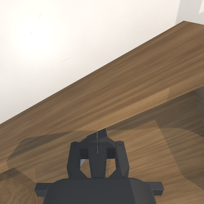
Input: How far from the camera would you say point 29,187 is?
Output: 24.8 centimeters
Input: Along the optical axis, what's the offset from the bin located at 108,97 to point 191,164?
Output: 13.1 centimeters
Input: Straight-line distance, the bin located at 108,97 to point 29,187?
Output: 24.5 centimeters
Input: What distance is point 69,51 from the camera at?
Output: 13.4 centimeters
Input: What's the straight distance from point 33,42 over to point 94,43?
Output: 5.3 centimeters
